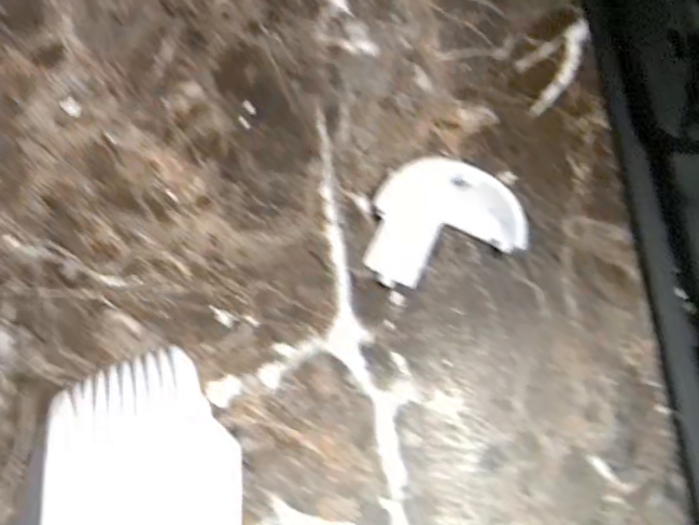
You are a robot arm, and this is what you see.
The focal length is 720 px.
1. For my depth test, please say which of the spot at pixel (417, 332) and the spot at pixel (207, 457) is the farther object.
spot at pixel (417, 332)
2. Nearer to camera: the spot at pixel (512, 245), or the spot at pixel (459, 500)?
spot at pixel (459, 500)
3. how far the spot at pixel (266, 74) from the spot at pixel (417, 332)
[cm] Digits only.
12.7
